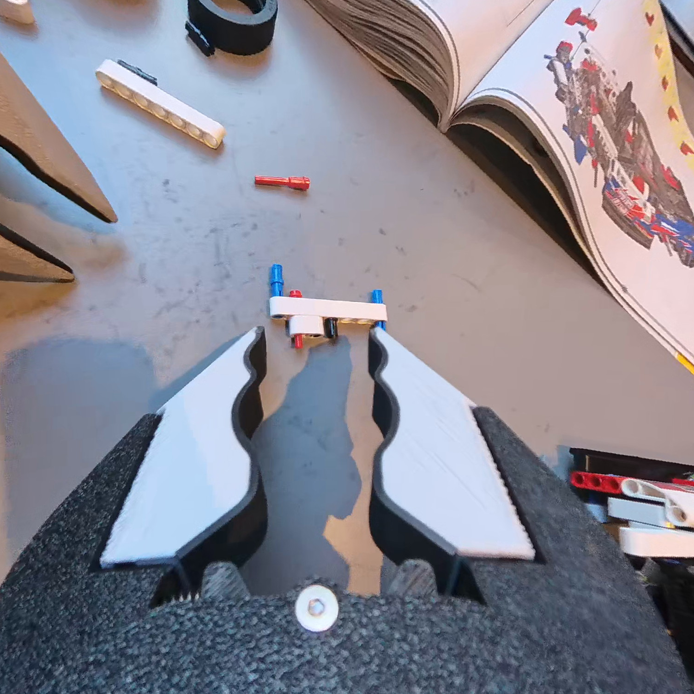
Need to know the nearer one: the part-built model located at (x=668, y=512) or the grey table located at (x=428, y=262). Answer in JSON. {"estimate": "part-built model"}
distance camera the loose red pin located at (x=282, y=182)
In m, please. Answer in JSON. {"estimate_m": 0.179}
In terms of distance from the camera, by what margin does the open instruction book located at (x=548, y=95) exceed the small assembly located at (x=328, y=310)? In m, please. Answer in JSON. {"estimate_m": 0.048}
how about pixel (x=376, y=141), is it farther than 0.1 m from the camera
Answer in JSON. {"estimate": true}
